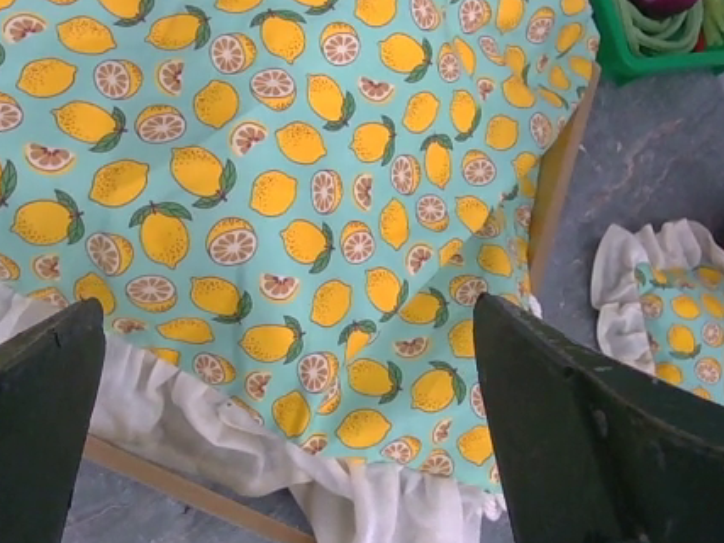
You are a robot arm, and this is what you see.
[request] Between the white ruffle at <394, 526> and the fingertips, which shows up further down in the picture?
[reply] the white ruffle at <394, 526>
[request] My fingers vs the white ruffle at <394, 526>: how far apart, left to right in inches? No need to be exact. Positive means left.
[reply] -2
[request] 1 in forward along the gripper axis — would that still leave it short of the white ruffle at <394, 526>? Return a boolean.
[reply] false
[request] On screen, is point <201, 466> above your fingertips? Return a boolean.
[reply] false
